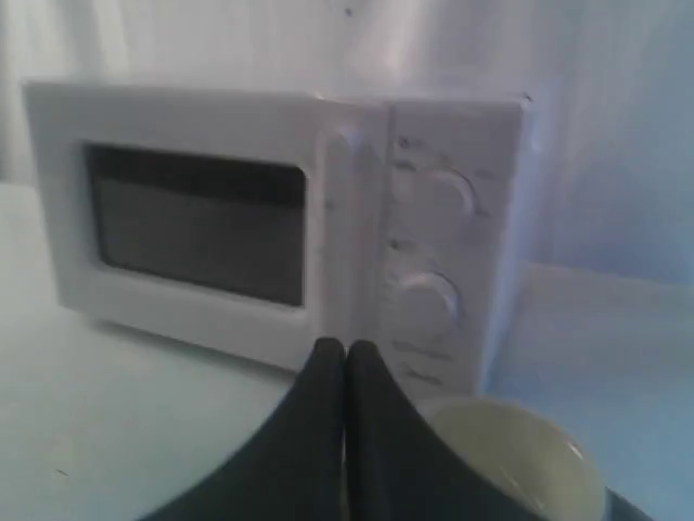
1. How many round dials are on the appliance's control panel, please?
Two dials
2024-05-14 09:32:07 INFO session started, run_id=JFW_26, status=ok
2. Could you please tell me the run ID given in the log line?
The run ID is JFW_26.
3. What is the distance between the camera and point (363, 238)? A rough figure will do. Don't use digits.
Thirty-six centimetres
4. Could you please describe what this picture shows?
A blurry view of a pale surface with a white microwave on it, a rounded cream-coloured object in front, and dark gripper fingers at the bottom edge.
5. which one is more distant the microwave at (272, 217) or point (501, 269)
The microwave at (272, 217)
